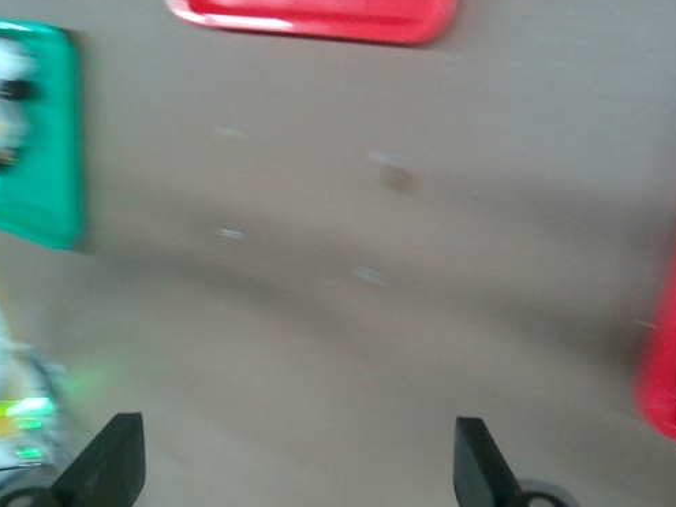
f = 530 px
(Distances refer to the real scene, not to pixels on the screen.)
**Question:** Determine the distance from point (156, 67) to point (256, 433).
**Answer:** 511 mm

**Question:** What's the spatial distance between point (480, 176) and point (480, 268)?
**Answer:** 92 mm

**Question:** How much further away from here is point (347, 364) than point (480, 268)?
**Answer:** 108 mm

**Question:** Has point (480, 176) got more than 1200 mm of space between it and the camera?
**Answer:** no

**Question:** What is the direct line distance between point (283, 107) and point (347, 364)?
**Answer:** 310 mm

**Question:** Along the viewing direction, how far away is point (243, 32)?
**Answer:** 600 mm

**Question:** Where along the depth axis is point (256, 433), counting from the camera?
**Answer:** 742 mm

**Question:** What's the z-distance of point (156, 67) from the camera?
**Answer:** 677 mm

